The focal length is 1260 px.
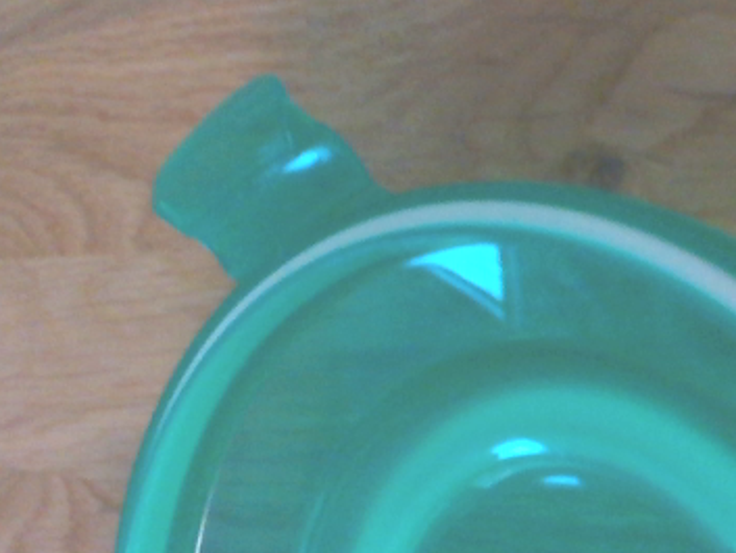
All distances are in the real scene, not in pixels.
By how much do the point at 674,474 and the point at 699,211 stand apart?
0.037 m

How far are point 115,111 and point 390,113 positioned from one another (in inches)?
3.20

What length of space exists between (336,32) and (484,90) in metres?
0.037

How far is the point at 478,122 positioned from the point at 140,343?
0.324ft

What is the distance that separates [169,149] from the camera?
26.1 cm

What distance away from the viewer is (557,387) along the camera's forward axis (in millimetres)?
180

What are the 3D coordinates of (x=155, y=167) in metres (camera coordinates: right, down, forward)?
(-0.044, -0.022, 0.265)

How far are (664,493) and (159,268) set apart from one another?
0.127 metres

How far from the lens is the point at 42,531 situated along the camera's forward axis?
0.958 ft

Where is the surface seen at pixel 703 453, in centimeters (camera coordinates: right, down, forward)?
(4.4, 2.3, 16.6)

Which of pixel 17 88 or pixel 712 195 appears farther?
pixel 17 88

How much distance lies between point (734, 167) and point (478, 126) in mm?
46

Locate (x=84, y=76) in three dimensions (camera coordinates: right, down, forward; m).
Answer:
(-0.062, -0.044, 0.283)

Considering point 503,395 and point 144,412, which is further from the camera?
point 144,412

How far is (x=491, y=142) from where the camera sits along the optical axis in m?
0.203

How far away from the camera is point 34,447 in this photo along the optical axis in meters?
0.295

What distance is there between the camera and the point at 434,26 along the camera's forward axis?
0.212 meters

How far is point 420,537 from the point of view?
0.205 meters

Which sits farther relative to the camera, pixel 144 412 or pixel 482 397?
pixel 144 412

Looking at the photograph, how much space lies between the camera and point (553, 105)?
19.5cm

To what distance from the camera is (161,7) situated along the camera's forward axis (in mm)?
264
